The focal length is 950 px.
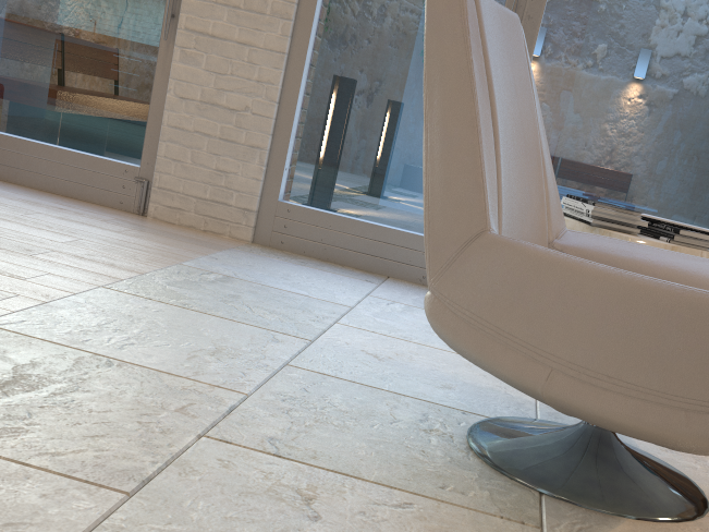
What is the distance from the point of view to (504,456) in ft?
6.91

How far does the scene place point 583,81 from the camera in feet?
14.4

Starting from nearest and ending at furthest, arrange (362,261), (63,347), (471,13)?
(471,13)
(63,347)
(362,261)

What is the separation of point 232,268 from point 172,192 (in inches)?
38.9

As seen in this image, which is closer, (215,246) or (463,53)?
(463,53)

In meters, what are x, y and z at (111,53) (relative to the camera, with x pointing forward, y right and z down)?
(4.77, -1.18, -1.01)

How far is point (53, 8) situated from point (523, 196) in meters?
3.27

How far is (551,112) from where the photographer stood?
14.5ft

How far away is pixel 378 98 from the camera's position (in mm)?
4563

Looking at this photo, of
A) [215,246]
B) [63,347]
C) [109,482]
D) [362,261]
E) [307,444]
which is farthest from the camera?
[362,261]

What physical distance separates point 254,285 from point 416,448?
5.34 ft

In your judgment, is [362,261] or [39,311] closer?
[39,311]

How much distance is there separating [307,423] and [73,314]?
85 centimetres

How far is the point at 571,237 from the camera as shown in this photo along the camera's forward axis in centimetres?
252

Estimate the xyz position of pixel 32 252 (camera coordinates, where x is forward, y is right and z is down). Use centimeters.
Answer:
(330, -111, -4)

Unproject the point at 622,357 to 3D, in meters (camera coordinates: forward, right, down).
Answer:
(1.71, 0.48, 0.16)

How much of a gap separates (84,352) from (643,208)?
2.94 metres

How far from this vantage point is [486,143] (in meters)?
2.06

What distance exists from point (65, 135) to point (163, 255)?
4.57 ft

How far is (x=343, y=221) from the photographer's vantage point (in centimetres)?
459

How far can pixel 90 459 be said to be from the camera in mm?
1645

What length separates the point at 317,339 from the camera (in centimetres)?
295

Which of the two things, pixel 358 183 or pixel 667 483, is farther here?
pixel 358 183
